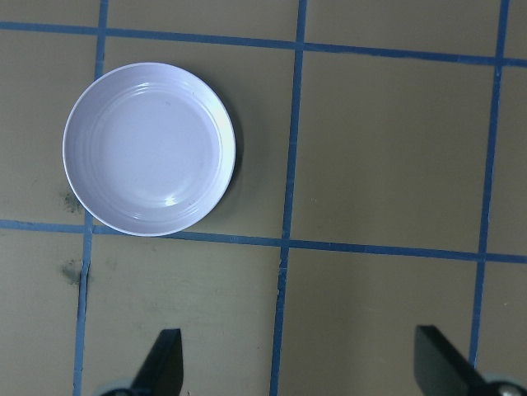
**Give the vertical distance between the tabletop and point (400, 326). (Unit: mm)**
Roughly 0 millimetres

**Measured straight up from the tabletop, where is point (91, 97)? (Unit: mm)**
Roughly 20 millimetres

